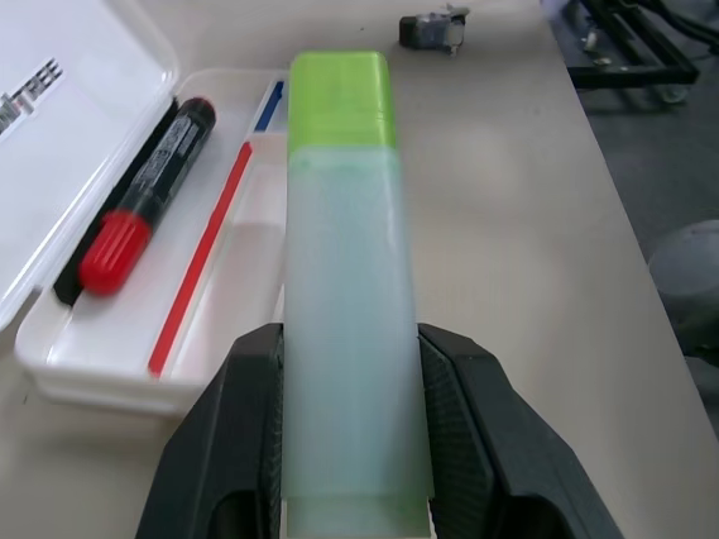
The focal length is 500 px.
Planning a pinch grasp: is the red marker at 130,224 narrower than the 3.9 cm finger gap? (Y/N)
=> Y.
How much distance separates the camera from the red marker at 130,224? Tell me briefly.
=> The depth of the red marker at 130,224 is 19.3 cm.
